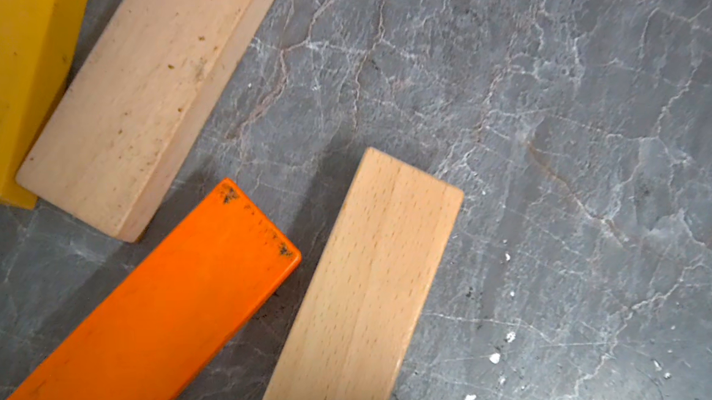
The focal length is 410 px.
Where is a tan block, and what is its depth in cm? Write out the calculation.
Position in the image: (347, 336)
Edges: (294, 319), (402, 363)
Apparent span = sqrt((402 - 294)^2 + (363 - 319)^2) = 117 px
Actual span ≈ 2.9 cm
Distance = focal length * actual span / apparent span = 410 * 2.9 / 117 = 10.2 cm
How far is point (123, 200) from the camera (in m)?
0.104
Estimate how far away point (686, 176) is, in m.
0.130
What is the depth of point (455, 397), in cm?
11.8
